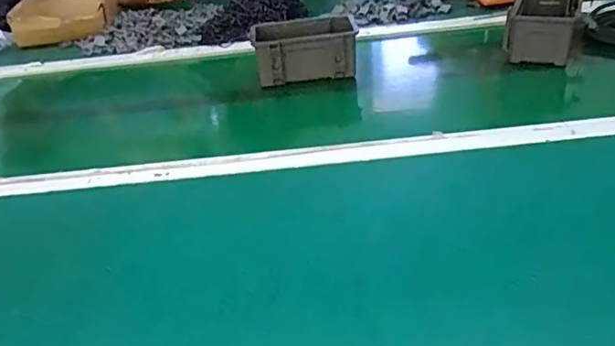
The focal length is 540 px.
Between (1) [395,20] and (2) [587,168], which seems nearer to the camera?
(2) [587,168]

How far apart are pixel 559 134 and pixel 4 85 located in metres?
1.13

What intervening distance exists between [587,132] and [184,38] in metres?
0.78

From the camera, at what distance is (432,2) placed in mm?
1144

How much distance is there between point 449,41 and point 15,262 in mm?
943

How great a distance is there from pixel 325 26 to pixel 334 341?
53.4 centimetres

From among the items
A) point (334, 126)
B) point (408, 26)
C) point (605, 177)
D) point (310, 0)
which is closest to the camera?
point (605, 177)

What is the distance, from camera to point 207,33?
1113mm

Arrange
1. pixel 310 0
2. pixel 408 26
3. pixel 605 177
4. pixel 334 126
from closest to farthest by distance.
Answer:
pixel 605 177, pixel 334 126, pixel 408 26, pixel 310 0

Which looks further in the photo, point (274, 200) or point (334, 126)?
point (334, 126)

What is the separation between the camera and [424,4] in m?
1.13

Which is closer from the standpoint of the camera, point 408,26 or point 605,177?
point 605,177

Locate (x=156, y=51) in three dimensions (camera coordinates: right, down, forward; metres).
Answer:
(-0.299, -0.239, 1.056)

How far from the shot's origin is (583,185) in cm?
60.1

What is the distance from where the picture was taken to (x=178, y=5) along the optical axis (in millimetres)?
1268

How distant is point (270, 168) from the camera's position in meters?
0.67

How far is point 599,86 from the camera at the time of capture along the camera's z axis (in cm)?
96.1

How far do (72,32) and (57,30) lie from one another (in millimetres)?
31

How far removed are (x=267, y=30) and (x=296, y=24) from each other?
0.05 meters

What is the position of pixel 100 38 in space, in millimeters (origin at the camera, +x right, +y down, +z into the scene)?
(-433, -280, 1117)

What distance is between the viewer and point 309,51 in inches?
33.86

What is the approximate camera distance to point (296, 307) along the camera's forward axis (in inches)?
25.06

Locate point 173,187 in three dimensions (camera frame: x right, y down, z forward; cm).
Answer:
(-16.4, 1.7, 65.1)
